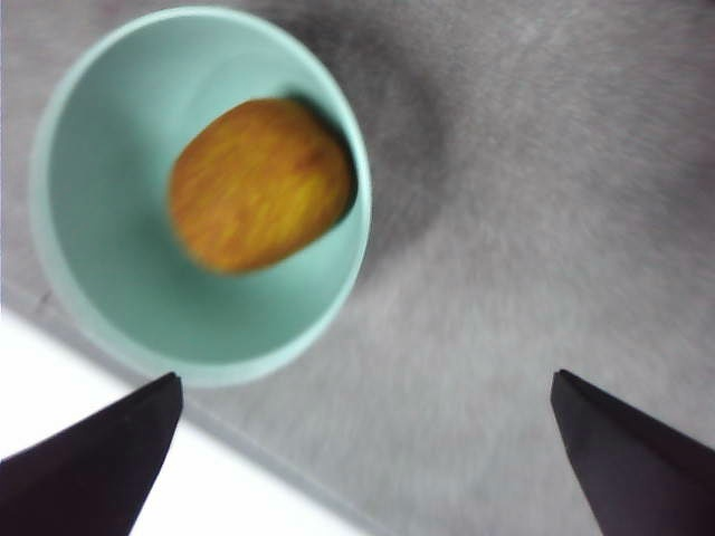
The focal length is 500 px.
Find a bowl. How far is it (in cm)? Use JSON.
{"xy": [112, 223], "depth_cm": 19.8}
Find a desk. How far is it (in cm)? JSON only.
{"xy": [536, 223], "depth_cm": 19.9}
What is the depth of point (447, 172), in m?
0.203
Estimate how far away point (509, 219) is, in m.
0.201
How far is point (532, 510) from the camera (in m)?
0.217
